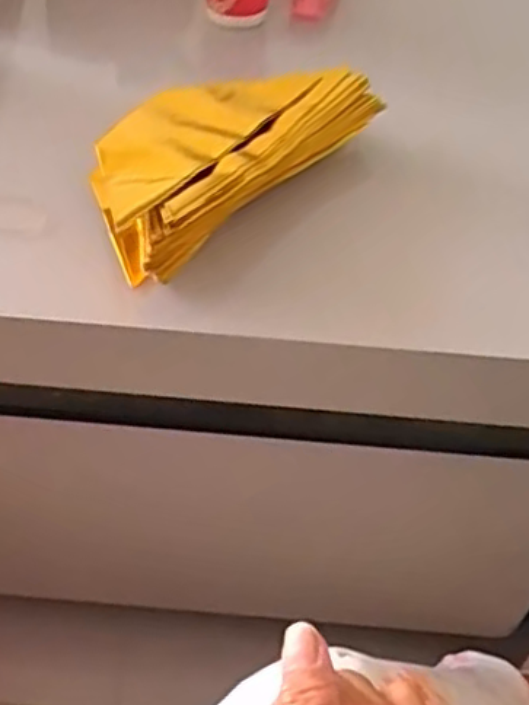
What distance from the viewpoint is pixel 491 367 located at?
487 mm

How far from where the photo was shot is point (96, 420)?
1.716 ft

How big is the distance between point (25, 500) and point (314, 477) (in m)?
0.203

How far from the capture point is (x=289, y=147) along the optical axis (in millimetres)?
536

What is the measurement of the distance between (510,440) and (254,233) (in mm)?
225

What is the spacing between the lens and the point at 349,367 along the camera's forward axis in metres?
0.487

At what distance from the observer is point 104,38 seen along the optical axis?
858 millimetres

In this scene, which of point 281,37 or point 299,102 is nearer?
point 299,102

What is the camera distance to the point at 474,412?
509 mm

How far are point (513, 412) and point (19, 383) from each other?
0.307 metres

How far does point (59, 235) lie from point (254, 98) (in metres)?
0.162

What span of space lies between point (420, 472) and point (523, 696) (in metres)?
0.153

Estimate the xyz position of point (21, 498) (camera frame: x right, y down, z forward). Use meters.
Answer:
(-0.171, 0.103, 0.566)

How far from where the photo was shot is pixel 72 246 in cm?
50.9

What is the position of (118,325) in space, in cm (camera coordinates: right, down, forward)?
(-8.5, -1.6, 47.1)

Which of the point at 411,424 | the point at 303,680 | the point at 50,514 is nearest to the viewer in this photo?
the point at 303,680

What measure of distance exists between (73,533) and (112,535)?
2.9cm

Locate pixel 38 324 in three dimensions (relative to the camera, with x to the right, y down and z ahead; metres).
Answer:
(-0.132, -0.016, 0.472)

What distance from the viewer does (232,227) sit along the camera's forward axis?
0.575 metres

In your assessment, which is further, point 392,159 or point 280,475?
point 392,159

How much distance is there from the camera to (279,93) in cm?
56.6

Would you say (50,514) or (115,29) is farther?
(115,29)

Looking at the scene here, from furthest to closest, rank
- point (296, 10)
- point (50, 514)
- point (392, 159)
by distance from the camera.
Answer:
point (296, 10) > point (392, 159) > point (50, 514)
